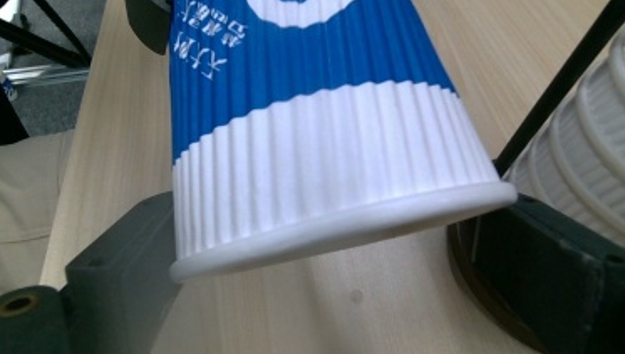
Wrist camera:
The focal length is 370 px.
1. Can you tell if point (292,101) is closer to the camera than point (36,223)?
Yes.
2. What distance is point (99,14) from the camera at? Answer in millimetres.
1391mm.
3. Say whether point (496,108) sits closer to the lens than point (429,32) does.
Yes.
4. Tell me how far into the scene point (54,171) sits, measured from the camera. Answer in millimetres.
272mm.
5. how far away is point (163,237) from the camera in this shot
Answer in millimetres.
74mm.
6. Point (429,32) to point (99,14), how far? Answer in millimetres.
1526mm.
